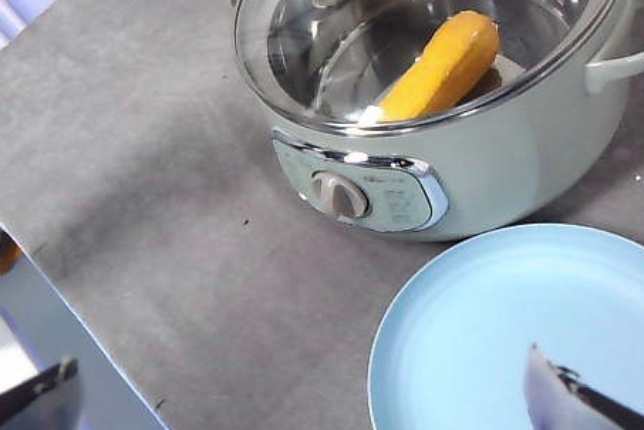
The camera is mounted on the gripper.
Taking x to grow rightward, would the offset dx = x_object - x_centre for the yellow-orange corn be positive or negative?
positive

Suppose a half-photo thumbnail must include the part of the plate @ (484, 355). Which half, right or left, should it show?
right

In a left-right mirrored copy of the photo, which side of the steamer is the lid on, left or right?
right

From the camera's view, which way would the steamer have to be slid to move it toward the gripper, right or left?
left

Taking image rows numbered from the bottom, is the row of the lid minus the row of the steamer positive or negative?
positive

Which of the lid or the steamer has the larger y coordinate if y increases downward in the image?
the steamer

